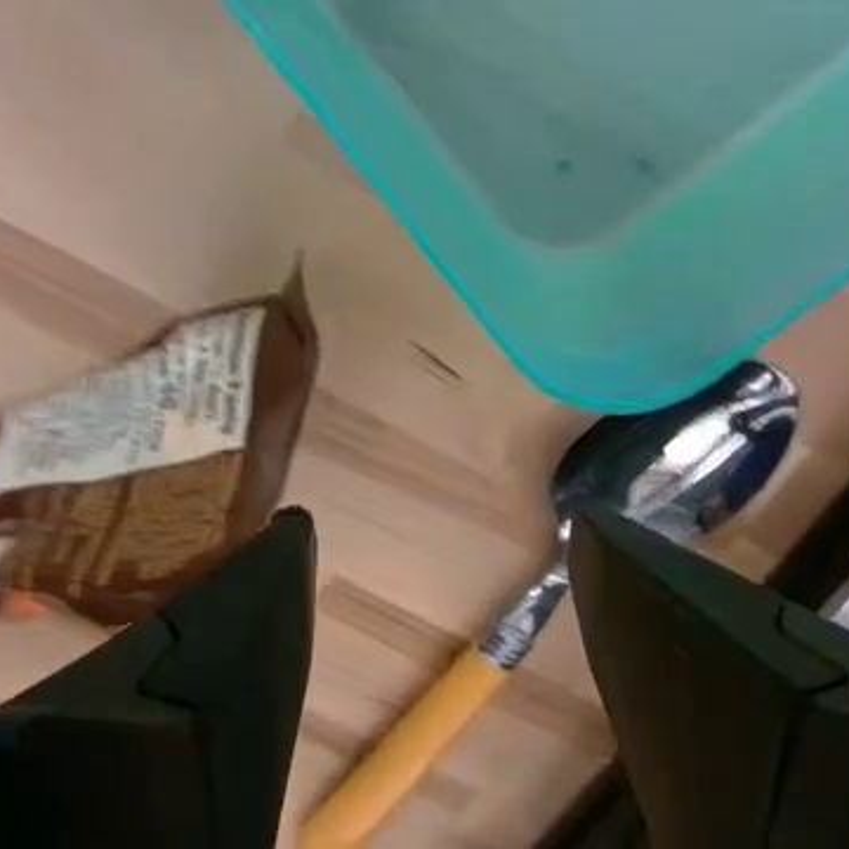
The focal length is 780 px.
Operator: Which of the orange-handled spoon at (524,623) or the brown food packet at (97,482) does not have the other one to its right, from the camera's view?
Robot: The orange-handled spoon
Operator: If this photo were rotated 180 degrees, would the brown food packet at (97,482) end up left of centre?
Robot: No
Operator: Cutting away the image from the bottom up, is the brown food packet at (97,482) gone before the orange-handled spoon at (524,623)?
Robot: No
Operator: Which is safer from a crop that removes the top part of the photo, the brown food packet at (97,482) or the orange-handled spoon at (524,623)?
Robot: The orange-handled spoon
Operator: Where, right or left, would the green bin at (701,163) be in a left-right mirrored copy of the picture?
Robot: Left
